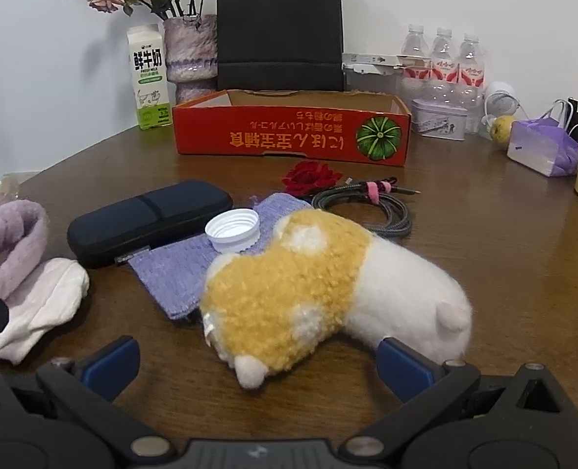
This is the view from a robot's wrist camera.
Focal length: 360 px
Between the spot at pixel (118, 315) and the spot at pixel (49, 252), the nearer to the camera turns out to be the spot at pixel (118, 315).
Between the spot at pixel (461, 119) and the spot at pixel (172, 311), the nearer to the camera turns out to be the spot at pixel (172, 311).
Between the spot at pixel (219, 111) and the spot at pixel (346, 289), the nearer to the camera turns out to be the spot at pixel (346, 289).
